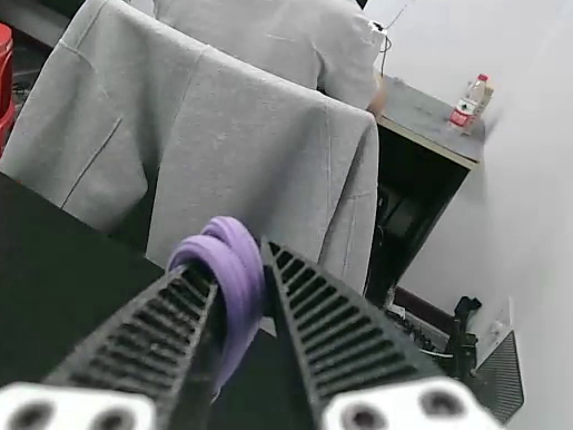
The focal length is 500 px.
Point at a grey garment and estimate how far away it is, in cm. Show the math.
Position in the image: (139, 111)
Edges: (36, 85), (371, 238)
Size in pixels = sqrt((371 - 36)^2 + (238 - 85)^2) = 368 px
Actual size ≈ 56.3 cm
Depth = focal length * actual size / size in pixels = 500 * 56.3 / 368 = 76.5 cm
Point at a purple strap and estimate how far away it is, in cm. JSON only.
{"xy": [226, 246], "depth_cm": 12.2}
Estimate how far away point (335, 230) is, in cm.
74.6
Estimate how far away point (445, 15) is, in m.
1.765
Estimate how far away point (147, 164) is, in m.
0.819
